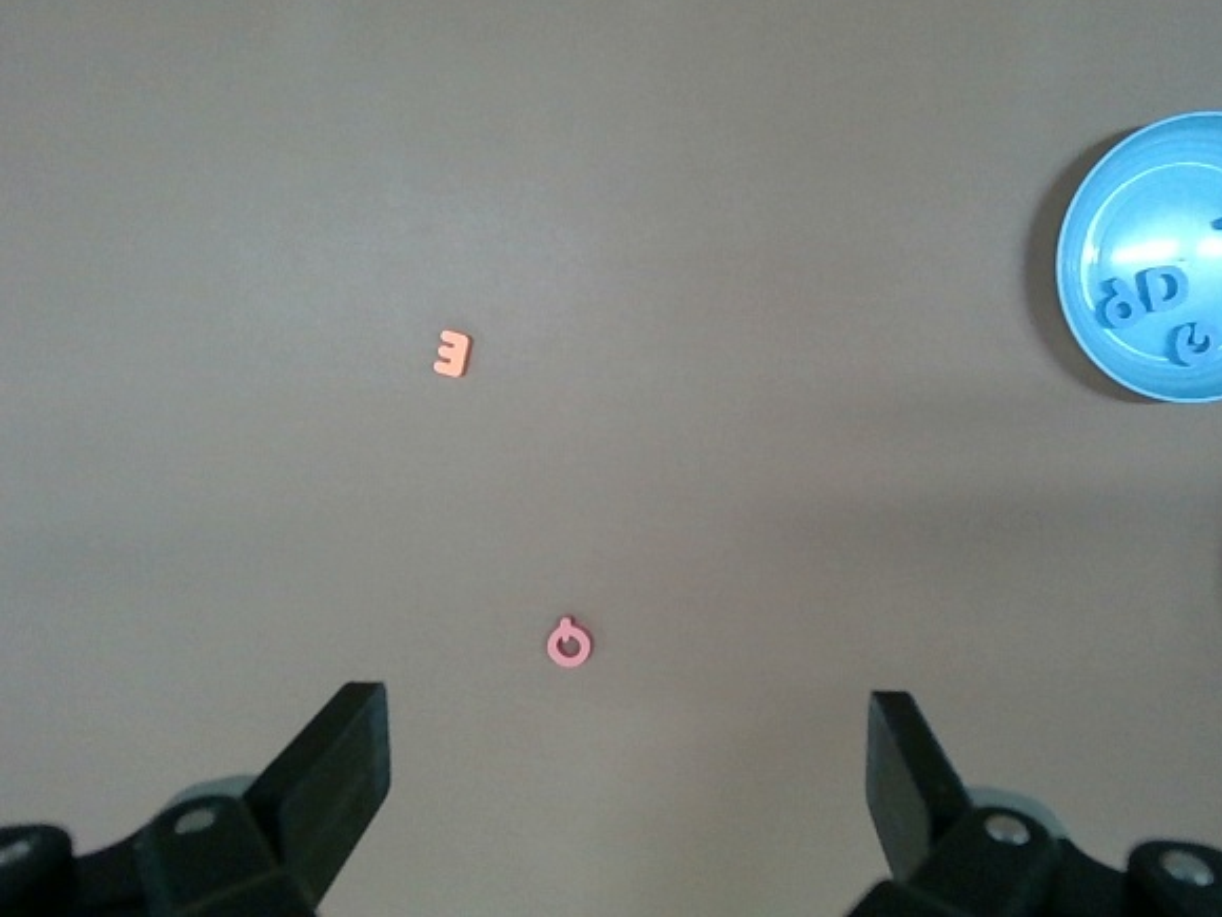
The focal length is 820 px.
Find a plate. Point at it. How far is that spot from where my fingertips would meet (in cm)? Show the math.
Where the fingertips would meet: at (629, 729), depth ≈ 16.4 cm
Plate: at (1201, 241), depth ≈ 58.2 cm
Ahead = object depth − fingertip depth = 58.2 − 16.4 = 41.8 cm
Right of the fingertips ≈ 38.5 cm
Down from the fingertips ≈ -19.1 cm
Distance = √(ahead² + right² + down²) = √(41.8² + 38.5² + (-19.1)²) = 60.0 cm
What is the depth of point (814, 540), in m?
0.618
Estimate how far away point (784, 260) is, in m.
0.594
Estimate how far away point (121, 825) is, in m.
0.657
